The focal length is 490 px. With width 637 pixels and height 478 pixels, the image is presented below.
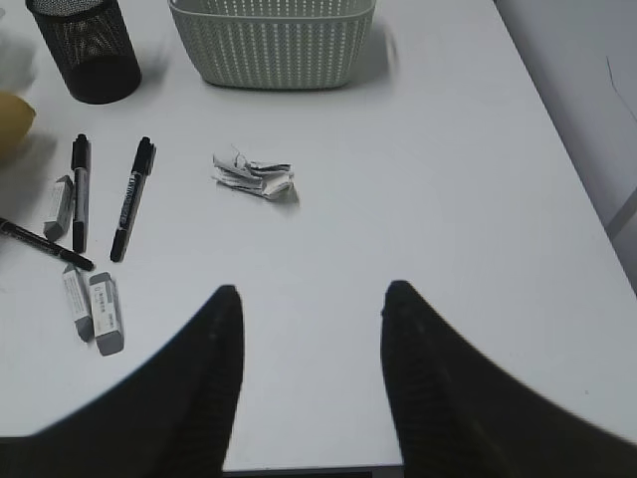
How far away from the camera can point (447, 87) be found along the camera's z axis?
1.665 feet

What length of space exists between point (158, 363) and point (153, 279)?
0.994 feet

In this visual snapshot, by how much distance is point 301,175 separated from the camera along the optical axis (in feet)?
1.418

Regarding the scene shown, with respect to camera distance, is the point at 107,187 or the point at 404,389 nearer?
the point at 404,389

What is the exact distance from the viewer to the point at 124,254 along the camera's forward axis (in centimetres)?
38.2

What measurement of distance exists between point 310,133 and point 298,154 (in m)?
0.030

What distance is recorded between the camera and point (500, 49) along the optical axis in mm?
547

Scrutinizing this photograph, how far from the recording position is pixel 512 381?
79 millimetres

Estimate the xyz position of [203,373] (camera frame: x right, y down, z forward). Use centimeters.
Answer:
(-2.0, 2.6, 8.2)

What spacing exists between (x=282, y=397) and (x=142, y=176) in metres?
0.230

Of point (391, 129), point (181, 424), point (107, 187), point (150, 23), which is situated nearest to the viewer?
point (181, 424)

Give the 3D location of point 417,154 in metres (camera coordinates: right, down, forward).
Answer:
(0.089, -0.061, 0.448)

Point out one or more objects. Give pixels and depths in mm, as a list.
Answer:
- waste paper (253, 175): 408 mm
- basket (271, 45): 455 mm

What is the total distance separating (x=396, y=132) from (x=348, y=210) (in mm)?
107

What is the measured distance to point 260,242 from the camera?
388 mm

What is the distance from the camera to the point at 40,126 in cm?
46.9

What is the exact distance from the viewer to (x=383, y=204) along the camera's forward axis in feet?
1.353

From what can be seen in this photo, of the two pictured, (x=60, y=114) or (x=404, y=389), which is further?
(x=60, y=114)
